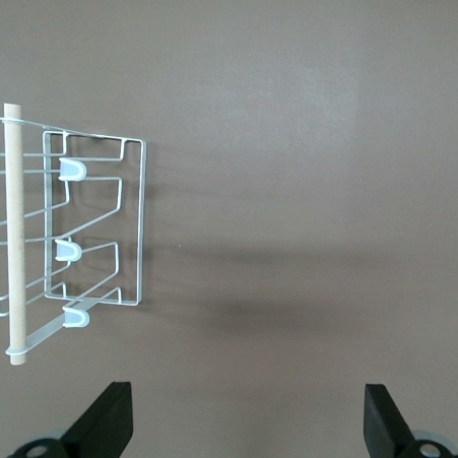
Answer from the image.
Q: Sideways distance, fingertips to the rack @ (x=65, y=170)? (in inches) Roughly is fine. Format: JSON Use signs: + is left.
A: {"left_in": 7}
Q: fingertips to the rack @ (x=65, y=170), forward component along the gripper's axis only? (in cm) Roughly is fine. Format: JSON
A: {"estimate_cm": 22}
